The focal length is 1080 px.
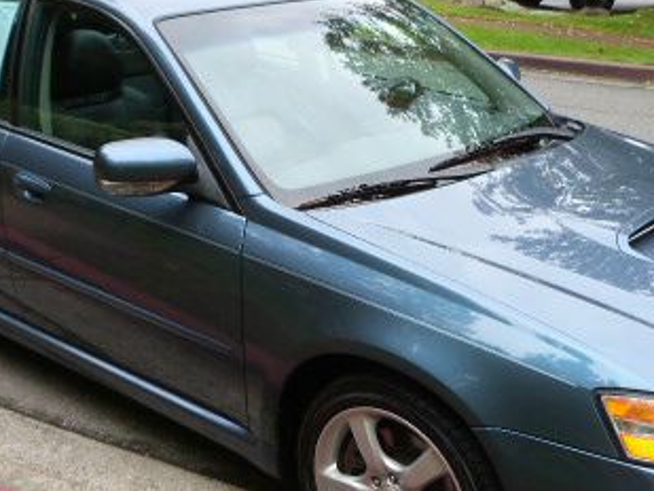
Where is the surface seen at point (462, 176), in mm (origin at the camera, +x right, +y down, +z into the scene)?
(426, -215, 3391)

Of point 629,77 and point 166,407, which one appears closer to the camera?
point 166,407

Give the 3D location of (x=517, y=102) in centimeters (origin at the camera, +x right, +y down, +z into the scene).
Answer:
(73, -54, 411)

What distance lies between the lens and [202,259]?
3201 mm

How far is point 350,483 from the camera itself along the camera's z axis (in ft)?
9.83

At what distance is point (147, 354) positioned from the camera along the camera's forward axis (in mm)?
3516

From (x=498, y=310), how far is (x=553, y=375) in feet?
0.74

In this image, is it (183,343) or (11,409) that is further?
(11,409)

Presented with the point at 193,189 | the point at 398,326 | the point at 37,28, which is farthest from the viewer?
the point at 37,28

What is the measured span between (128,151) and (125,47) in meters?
0.61

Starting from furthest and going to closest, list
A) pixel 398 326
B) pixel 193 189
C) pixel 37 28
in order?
pixel 37 28, pixel 193 189, pixel 398 326

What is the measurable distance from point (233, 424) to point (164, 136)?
92cm

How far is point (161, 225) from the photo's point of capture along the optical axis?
3306 millimetres

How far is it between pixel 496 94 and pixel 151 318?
159 centimetres

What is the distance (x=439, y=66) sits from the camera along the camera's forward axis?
13.3ft

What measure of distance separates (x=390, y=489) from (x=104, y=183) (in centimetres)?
118

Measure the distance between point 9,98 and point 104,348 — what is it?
3.24 feet

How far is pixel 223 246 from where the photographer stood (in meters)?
3.14

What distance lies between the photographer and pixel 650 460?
245 cm

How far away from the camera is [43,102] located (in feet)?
12.6

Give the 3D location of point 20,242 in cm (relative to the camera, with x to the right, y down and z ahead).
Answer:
(-109, -1, 388)

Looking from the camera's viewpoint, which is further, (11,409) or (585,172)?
(11,409)

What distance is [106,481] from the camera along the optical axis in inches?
144
